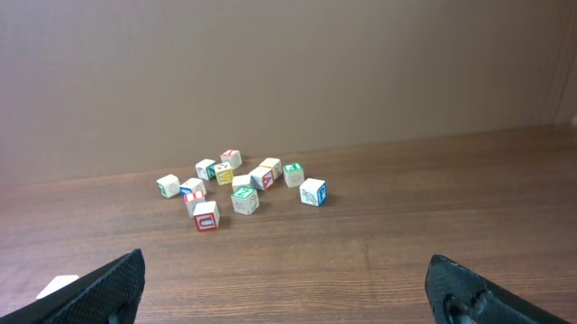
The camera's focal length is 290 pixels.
Ignoring sideways offset, the pale wooden cube at (245, 197) is ahead of the fingertips along the approach axis by 31.0 cm.
From the hand's current position, the pale wooden cube at (245, 197) is to the left.
